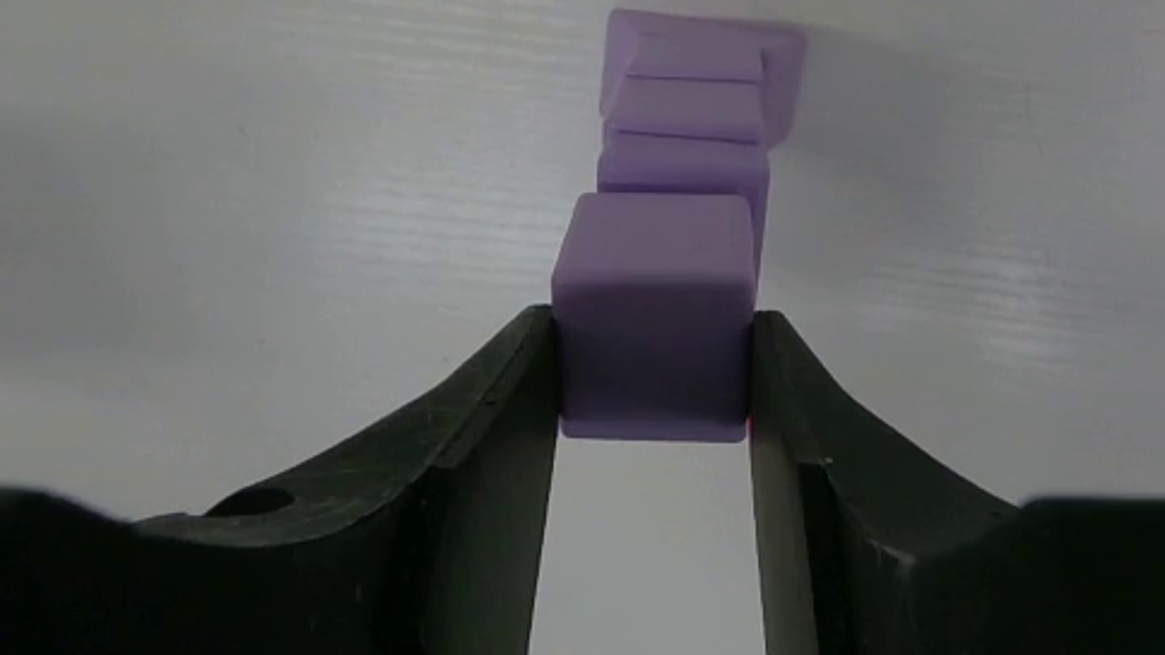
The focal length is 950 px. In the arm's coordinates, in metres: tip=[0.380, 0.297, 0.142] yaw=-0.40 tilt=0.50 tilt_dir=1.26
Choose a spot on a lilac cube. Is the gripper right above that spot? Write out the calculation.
Lilac cube: pixel (634, 162)
Spot straight below the gripper: (653, 331)
Error right in the image ~ -0.006 m
Error up in the image ~ 0.020 m
Image right, in the arm's axes = (cos(yaw), sin(yaw)) = (cos(-0.40), sin(-0.40)) = (0.921, -0.389)
Image up, in the arm's axes = (-sin(yaw), cos(yaw)) = (0.389, 0.921)
Move = error right * image right + error up * image up = -0.006 * (0.921, -0.389) + 0.020 * (0.389, 0.921) = (0.002, 0.021) m
Target = tip + move = (0.380, 0.297) + (0.002, 0.021) = (0.382, 0.318) m
Distance to move = sqrt(0.002**2 + 0.021**2) = 0.021 m
Lined up (within 0.02 m)? 0.021 >= 0.02, so no
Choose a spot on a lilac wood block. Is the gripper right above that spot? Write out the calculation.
Lilac wood block: pixel (708, 109)
Spot straight below the gripper: (653, 331)
Error right in the image ~ 0.006 m
Error up in the image ~ 0.024 m
Image right, in the arm's axes = (cos(yaw), sin(yaw)) = (cos(-0.40), sin(-0.40)) = (0.921, -0.389)
Image up, in the arm's axes = (-sin(yaw), cos(yaw)) = (0.389, 0.921)
Move = error right * image right + error up * image up = 0.006 * (0.921, -0.389) + 0.024 * (0.389, 0.921) = (0.015, 0.020) m
Target = tip + move = (0.380, 0.297) + (0.015, 0.020) = (0.395, 0.317) m
Distance to move = sqrt(0.015**2 + 0.020**2) = 0.025 m
Lined up (within 0.02 m)? 0.025 >= 0.02, so no
